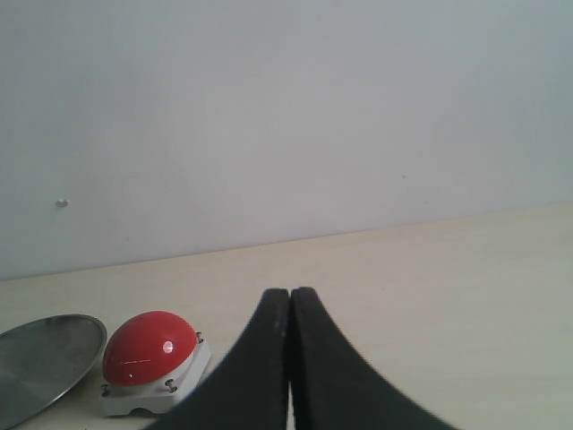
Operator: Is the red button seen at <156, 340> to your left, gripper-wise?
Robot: yes
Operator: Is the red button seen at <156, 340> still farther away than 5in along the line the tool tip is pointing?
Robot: yes
